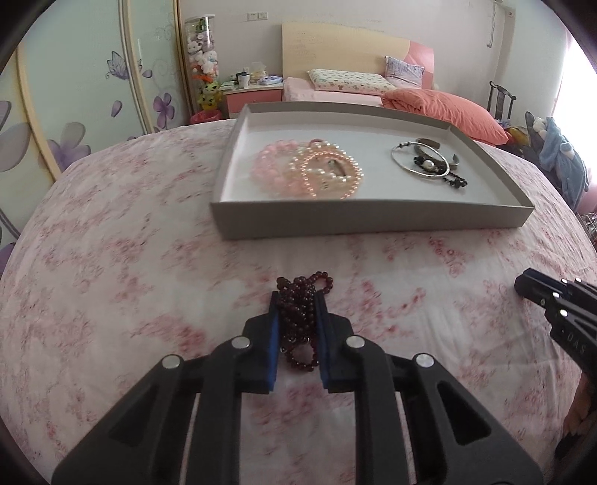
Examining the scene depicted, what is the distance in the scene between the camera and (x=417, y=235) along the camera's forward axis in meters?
0.165

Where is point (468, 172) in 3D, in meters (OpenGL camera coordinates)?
(0.233, 0.096, -0.237)

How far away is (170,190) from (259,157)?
9.4 centimetres

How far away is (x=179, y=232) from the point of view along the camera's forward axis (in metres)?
0.163

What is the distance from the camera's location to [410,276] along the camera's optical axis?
0.465 feet

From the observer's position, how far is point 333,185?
181mm

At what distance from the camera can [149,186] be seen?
0.204 metres

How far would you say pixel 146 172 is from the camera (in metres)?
0.222

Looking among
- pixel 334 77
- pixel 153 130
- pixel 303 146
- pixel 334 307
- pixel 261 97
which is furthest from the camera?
pixel 261 97

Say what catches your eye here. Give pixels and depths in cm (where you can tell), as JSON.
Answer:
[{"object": "bunched dark red bead necklace", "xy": [299, 320]}, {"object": "pink bedside table", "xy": [253, 95], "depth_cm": 150.4}, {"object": "grey tray", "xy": [373, 220], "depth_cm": 15.1}]

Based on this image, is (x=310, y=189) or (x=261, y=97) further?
(x=261, y=97)

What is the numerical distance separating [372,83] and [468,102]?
0.773 m

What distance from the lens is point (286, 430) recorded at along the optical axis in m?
0.085

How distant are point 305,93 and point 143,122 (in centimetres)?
109.2

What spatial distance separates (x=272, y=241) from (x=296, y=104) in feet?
0.705

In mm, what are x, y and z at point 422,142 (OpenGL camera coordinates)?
(175, 141, -265)

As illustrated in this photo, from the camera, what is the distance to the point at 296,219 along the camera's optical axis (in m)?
0.145

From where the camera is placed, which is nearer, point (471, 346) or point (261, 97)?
point (471, 346)
